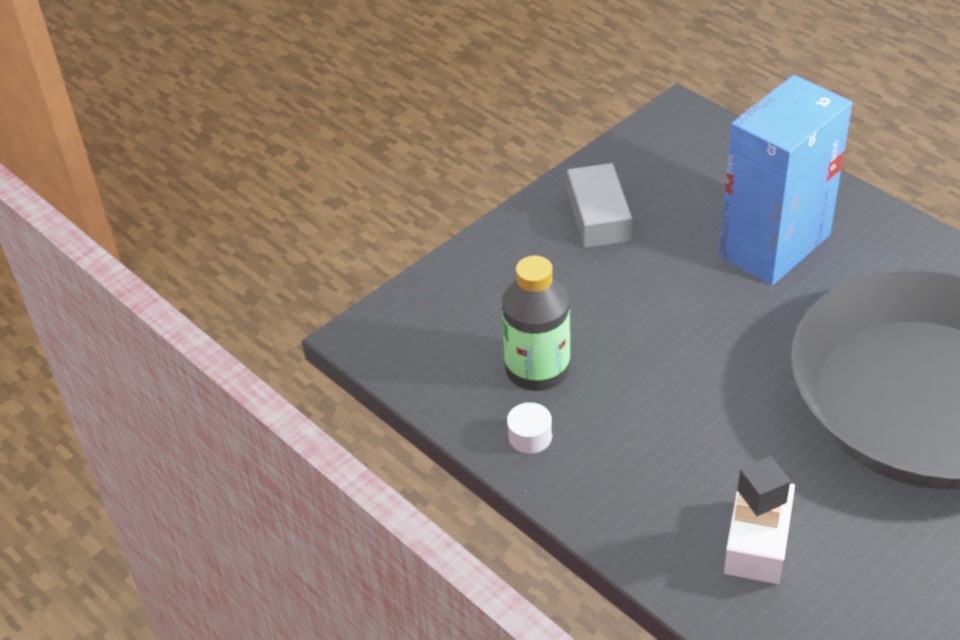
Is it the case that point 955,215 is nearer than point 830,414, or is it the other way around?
point 830,414

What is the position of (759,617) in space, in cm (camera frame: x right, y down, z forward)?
(21.6, 23.0, 110.6)

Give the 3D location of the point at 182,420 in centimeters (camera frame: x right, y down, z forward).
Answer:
(-19.7, 6.7, 94.9)

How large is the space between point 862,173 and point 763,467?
191.4 centimetres

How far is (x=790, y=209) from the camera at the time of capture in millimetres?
1300

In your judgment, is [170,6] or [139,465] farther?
[170,6]

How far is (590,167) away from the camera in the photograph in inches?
56.78

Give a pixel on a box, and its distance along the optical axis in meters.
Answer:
[783,178], 1.264 meters

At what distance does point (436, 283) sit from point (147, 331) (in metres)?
0.51

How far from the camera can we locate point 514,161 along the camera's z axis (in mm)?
2968

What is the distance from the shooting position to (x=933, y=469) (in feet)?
3.91

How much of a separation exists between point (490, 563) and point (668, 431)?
3.561 ft

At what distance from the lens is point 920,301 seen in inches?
51.32

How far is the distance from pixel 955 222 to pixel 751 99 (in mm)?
534

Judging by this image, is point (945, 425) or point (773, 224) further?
point (773, 224)

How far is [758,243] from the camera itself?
133.6cm

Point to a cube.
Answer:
(764, 486)

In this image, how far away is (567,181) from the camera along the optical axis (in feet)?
4.76

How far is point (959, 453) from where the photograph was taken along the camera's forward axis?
3.941 feet
